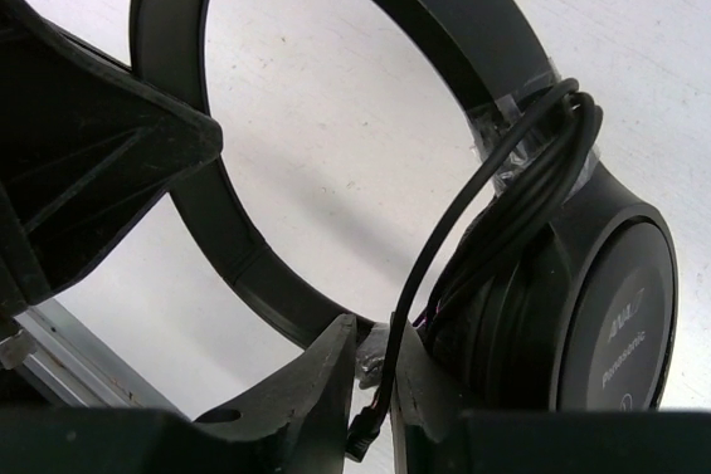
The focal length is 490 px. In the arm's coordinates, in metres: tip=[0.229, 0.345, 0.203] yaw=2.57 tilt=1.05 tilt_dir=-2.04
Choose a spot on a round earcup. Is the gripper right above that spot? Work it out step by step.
Round earcup: at (607, 311)
Spot straight below the gripper: (432, 340)
Offset right in the picture ≈ 0.063 m
Offset up in the picture ≈ 0.004 m
Picture right, in the arm's axes = (cos(yaw), sin(yaw)) = (cos(2.57), sin(2.57)) = (-0.841, 0.541)
Picture up, in the arm's axes = (-sin(yaw), cos(yaw)) = (-0.541, -0.841)
Move = offset right · picture right + offset up · picture up = 0.063 · (-0.841, 0.541) + 0.004 · (-0.541, -0.841) = (-0.055, 0.031) m
New position = tip + move = (0.229, 0.345) + (-0.055, 0.031) = (0.174, 0.376) m
Distance to move = √((-0.055)² + 0.031²) = 0.063 m
Lined up (within 0.02 m)? 0.063 ≥ 0.02, so no
